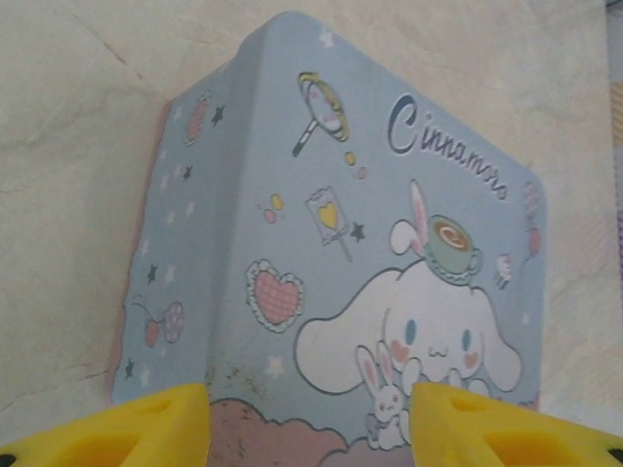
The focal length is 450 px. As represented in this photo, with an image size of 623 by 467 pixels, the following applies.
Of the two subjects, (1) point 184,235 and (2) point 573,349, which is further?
(2) point 573,349

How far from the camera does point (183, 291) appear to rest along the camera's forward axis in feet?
0.397

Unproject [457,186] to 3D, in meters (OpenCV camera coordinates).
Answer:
(0.053, -0.017, 0.162)

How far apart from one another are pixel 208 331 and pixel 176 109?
95 mm

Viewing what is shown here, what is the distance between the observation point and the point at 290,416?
109mm

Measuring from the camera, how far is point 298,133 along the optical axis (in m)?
0.118

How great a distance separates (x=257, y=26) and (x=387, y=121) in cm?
10.3

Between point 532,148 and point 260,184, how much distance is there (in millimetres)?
358

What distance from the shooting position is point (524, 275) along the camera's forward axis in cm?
19.3

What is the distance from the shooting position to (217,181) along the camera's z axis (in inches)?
4.73

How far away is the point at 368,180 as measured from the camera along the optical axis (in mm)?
132

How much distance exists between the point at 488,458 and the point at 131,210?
0.141m

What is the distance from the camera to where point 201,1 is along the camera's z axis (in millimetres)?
188

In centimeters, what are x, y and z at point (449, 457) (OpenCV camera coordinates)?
(2.2, 3.6, 7.0)

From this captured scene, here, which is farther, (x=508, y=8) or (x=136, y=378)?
(x=508, y=8)

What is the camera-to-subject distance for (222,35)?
0.633 feet

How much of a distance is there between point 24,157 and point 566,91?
0.494 metres

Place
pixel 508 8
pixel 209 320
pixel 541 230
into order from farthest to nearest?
1. pixel 508 8
2. pixel 541 230
3. pixel 209 320

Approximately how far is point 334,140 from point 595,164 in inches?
19.50

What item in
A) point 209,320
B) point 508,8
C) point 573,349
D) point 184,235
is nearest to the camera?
point 209,320

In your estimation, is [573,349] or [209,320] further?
[573,349]

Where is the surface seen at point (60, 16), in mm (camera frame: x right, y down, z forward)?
(-86, -75, 151)

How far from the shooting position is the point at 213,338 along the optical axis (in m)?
0.102
